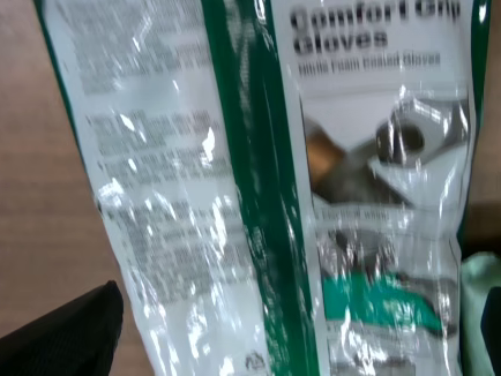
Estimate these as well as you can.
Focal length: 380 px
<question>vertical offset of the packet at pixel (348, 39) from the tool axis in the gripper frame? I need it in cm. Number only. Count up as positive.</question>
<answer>6.0</answer>
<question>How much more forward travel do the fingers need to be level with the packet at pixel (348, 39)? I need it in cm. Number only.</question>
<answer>4.2</answer>
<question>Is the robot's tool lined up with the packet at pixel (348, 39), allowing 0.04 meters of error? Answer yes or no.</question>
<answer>No</answer>
